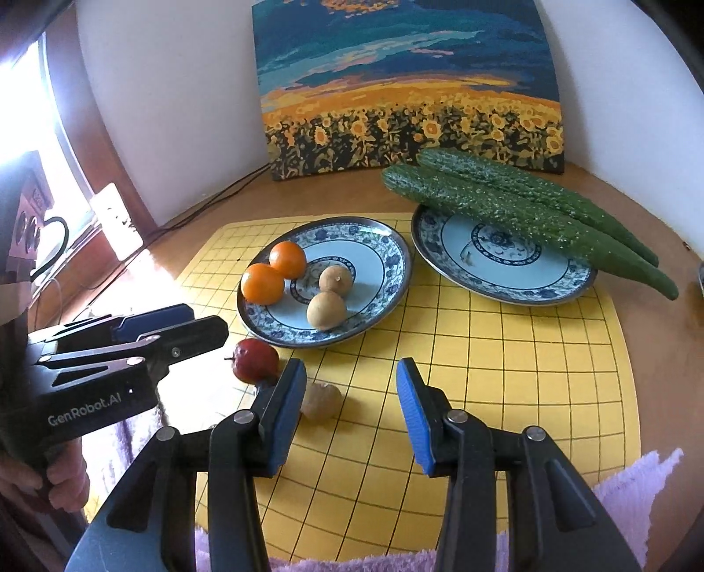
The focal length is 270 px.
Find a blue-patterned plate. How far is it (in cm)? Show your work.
Location: (387, 255)
Endpoints: (241, 317), (407, 246)
Size in pixels = sqrt((407 - 241)^2 + (317 - 246)^2) = 181 px
Physical size ≈ 14.4 cm
Depth = focal length * physical size / size in pixels = 270 * 14.4 / 181 = 21.5 cm
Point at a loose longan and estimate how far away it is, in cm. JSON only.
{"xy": [324, 401], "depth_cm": 13.8}
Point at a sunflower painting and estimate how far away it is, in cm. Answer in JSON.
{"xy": [409, 88], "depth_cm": 30.5}
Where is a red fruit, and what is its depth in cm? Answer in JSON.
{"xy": [254, 360], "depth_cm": 15.6}
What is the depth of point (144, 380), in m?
0.07
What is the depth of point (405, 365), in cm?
10.8
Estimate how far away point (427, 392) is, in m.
0.09
